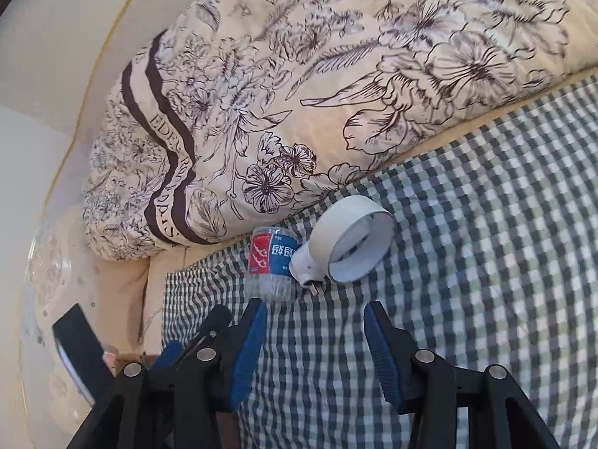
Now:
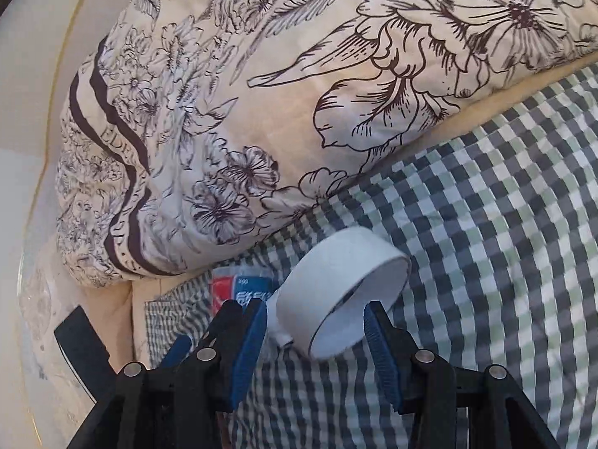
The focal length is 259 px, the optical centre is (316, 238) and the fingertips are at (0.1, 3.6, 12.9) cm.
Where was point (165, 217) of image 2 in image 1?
[215, 191]
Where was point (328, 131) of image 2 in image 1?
[351, 139]
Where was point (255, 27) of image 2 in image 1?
[306, 61]
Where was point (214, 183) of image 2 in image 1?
[266, 167]
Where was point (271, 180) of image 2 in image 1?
[310, 167]
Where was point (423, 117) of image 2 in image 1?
[410, 136]
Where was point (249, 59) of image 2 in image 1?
[302, 85]
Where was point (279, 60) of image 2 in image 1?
[324, 91]
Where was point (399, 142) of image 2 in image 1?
[395, 151]
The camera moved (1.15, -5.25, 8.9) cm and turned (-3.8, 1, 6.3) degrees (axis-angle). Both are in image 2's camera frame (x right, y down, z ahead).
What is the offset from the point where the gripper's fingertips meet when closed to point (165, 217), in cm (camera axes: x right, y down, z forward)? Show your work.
Same point in image 1: (215, 191)
Lens distortion: too large to triangulate
Depth by eye ≈ 26.5 cm
Right of the camera ≈ -17.7 cm
Down from the camera ≈ -2.5 cm
Offset = (right, down, depth) - fingertips = (-17.7, -2.5, 26.5) - (0.1, 3.6, 12.9) = (-17.8, -6.1, 13.6) cm
Between the fingers? no
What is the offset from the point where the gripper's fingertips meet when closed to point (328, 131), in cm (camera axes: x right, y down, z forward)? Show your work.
Same point in image 1: (351, 139)
Lens distortion: too large to triangulate
Depth by eye ≈ 15.0 cm
Right of the camera ≈ 0.7 cm
Down from the camera ≈ -6.6 cm
Offset = (right, down, depth) - fingertips = (0.7, -6.6, 15.0) - (0.1, 3.6, 12.9) = (0.6, -10.2, 2.1) cm
Between the fingers? no
